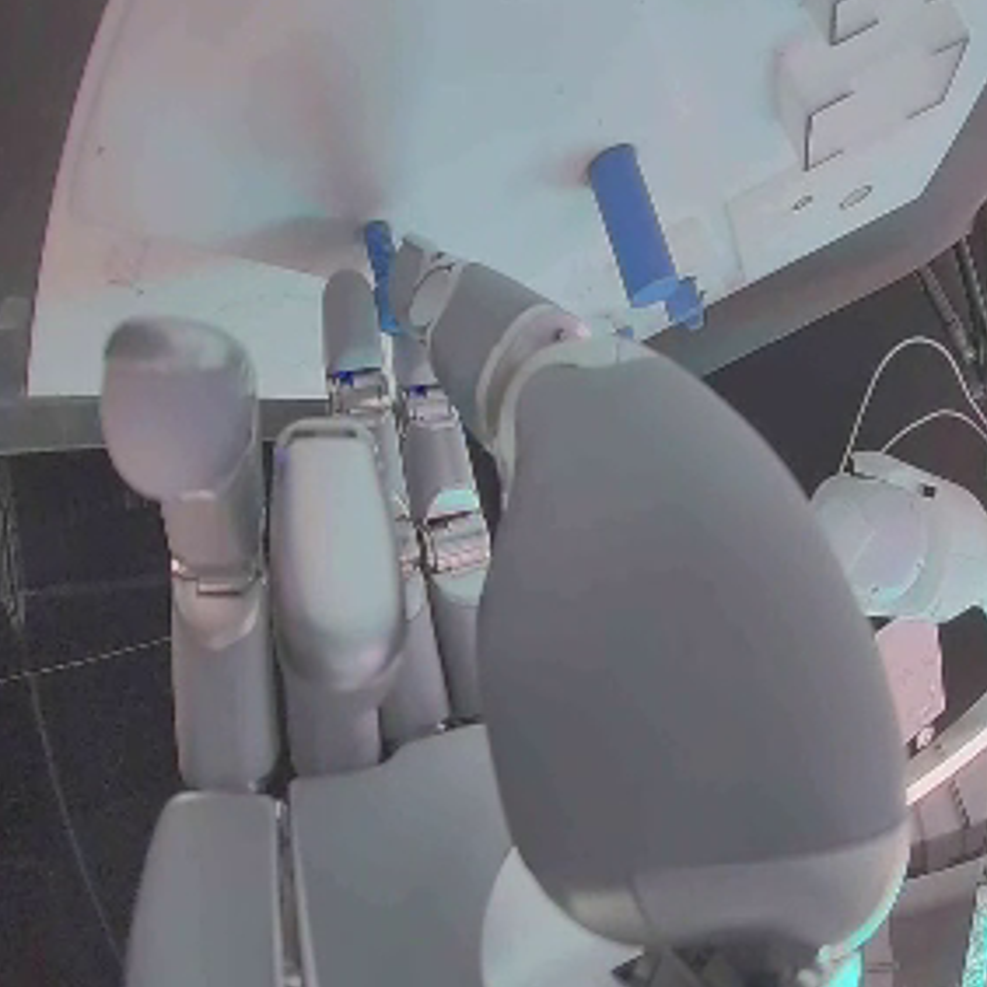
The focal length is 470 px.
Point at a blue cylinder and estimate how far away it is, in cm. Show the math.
Location: (621, 194)
Opposite edges: (608, 153), (657, 299)
Span in pixels = √((657 - 608)² + (299 - 153)²) = 154 px
Real span ≈ 4.2 cm
Depth = focal length × real span / span in pixels = 470 × 4.2 / 154 = 12.8 cm
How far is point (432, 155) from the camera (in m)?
0.128
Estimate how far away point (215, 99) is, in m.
0.081
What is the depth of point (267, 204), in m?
0.117
